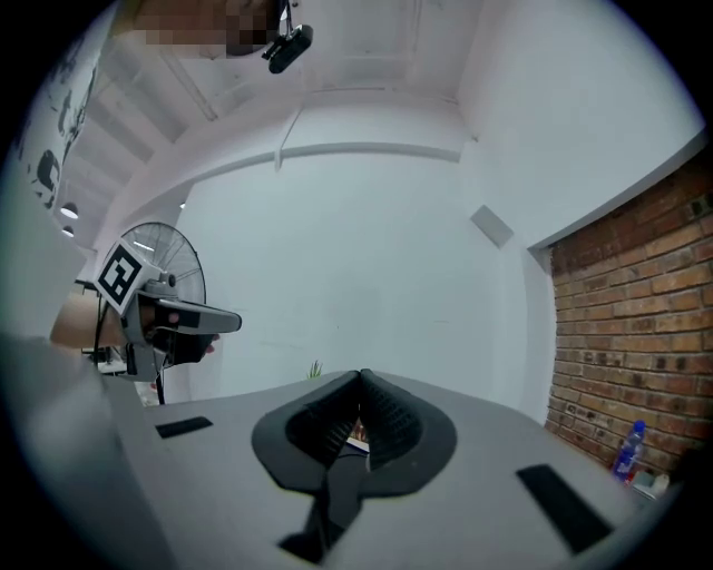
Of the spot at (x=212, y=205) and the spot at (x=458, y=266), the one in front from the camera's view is the spot at (x=458, y=266).
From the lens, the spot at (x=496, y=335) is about 75.8 cm away.
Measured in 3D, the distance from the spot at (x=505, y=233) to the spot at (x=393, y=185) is 73.2 cm.
